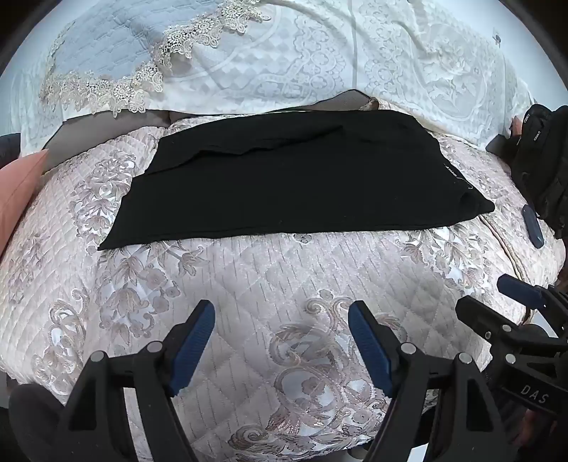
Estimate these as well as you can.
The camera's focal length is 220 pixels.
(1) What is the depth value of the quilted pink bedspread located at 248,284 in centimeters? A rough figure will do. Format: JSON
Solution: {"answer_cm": 18}
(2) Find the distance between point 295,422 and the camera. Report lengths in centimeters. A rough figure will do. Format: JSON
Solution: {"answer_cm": 12}
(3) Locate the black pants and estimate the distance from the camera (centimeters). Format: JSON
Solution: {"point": [294, 177], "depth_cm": 26}
